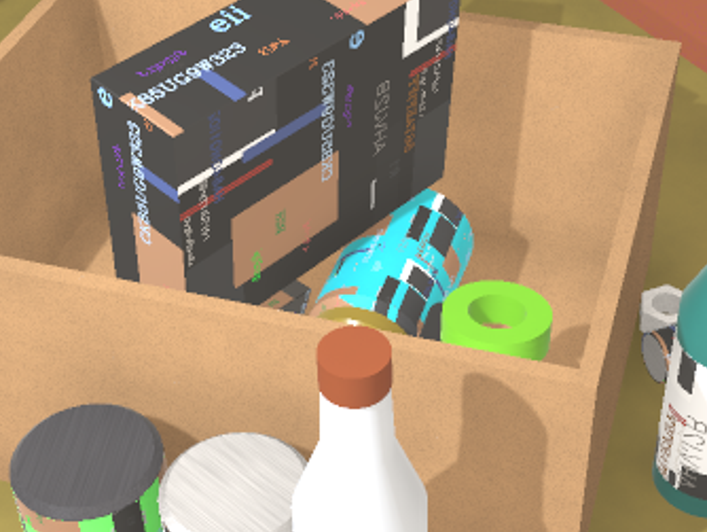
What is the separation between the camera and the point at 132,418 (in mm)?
687

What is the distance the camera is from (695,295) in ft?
2.277

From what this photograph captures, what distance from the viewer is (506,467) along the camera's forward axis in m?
0.662

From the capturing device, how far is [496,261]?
3.057 ft

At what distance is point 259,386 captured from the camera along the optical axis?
68.0 centimetres

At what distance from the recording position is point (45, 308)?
2.269 feet

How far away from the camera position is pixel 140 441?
0.675 m

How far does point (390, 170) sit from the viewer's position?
80.9cm

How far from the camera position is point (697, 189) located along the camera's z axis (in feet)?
3.248
